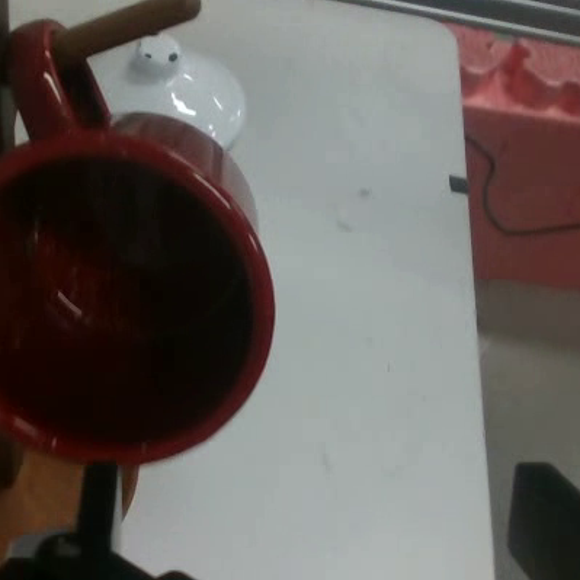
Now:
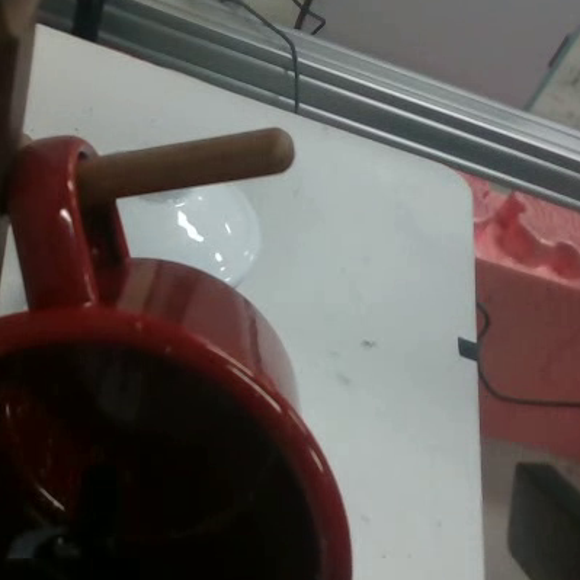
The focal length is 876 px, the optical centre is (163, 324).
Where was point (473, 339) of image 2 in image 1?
[463, 175]
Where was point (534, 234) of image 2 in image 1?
[540, 77]
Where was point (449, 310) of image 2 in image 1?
[440, 153]
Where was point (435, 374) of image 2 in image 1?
[428, 211]
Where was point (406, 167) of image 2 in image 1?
[392, 27]
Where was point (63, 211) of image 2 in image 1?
[45, 73]
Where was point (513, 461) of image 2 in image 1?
[549, 304]
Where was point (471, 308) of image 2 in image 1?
[460, 149]
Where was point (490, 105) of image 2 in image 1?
out of view
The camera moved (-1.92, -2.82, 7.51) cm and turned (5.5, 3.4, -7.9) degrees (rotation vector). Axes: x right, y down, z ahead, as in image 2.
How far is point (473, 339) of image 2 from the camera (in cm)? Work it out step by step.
In image 1: (463, 175)
Lens distortion: small
With the camera's turn undone = (463, 175) rotated by (-5.5, -3.4, 7.9) degrees = (415, 300)
Parallax in x = 415 − 473 = -58 px
Pixels from centre = 415 − 163 = 252 px
Depth = (focal length × move right − pixels from centre × move ahead) ÷ parallax = (876 × (-1.92) − 252 × 7.51) ÷ (-58) = (-1681.92 − 1892.52) ÷ (-58) = -3574.44 ÷ (-58) = 61.6 cm
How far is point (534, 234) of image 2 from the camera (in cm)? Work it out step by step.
In image 1: (540, 77)
Lens distortion: small
With the camera's turn undone = (540, 77) rotated by (-5.5, -3.4, 7.9) degrees = (497, 218)
Parallax in x = 497 − 534 = -37 px
Pixels from centre = 497 − 163 = 334 px
Depth = (focal length × move right − pixels from centre × move ahead) ÷ parallax = (876 × (-1.92) − 334 × 7.51) ÷ (-37) = (-1681.92 − 2508.34) ÷ (-37) = -4190.26 ÷ (-37) = 113.3 cm
